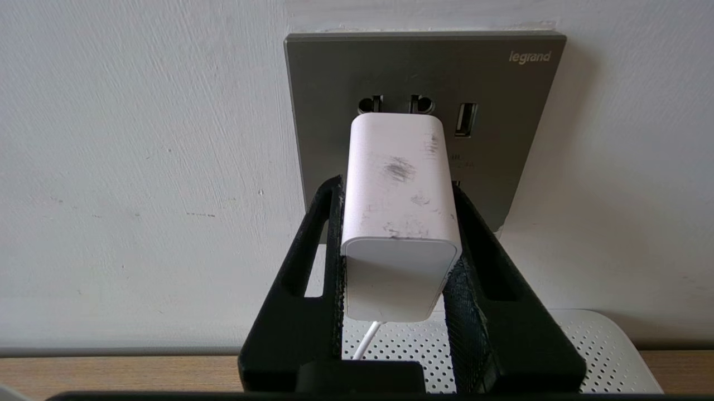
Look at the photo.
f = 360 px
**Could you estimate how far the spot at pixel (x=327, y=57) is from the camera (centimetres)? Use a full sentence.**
In camera coordinates, the spot at pixel (x=327, y=57) has a depth of 12.0 cm.

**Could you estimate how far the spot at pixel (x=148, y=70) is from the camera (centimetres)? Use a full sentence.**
In camera coordinates, the spot at pixel (x=148, y=70) has a depth of 13.5 cm.

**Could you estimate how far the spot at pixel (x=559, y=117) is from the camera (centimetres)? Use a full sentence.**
In camera coordinates, the spot at pixel (x=559, y=117) has a depth of 14.1 cm.

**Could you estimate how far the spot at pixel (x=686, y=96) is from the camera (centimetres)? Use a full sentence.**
In camera coordinates, the spot at pixel (x=686, y=96) has a depth of 13.5 cm.

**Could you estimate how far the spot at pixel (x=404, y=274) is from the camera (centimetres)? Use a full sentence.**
In camera coordinates, the spot at pixel (x=404, y=274) has a depth of 10.1 cm.

